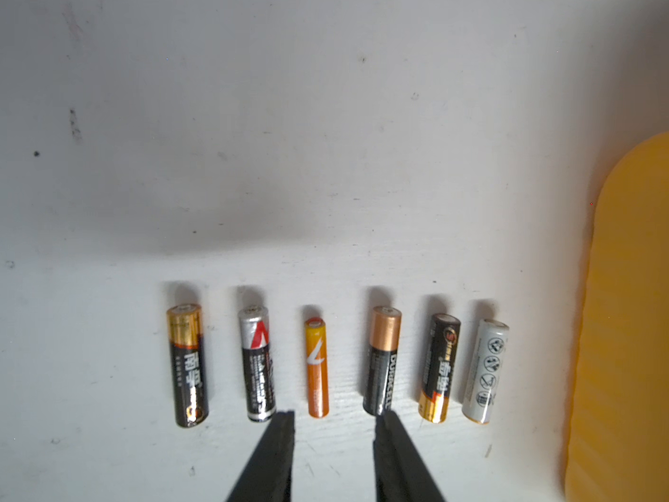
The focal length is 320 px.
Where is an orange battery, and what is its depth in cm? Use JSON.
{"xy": [315, 368], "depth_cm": 14.9}
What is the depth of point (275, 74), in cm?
13.8
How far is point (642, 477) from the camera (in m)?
0.139
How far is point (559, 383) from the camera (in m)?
0.183
